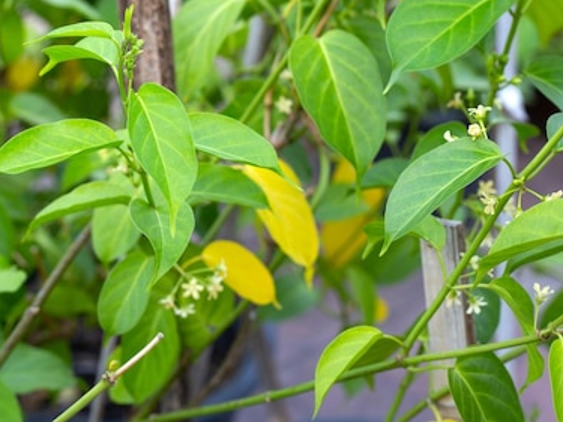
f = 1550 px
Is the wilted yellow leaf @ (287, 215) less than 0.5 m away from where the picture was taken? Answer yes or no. no
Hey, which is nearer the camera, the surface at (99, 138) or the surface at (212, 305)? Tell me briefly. Pretty sure it's the surface at (99, 138).
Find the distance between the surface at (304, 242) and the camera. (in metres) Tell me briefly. It's about 0.864 m away.
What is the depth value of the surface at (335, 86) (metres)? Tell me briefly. Close to 0.789 m.
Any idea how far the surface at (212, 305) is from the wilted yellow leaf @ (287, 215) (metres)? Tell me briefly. Straight line: 0.078 m.
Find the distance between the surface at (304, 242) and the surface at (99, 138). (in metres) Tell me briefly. It comes to 0.190 m.
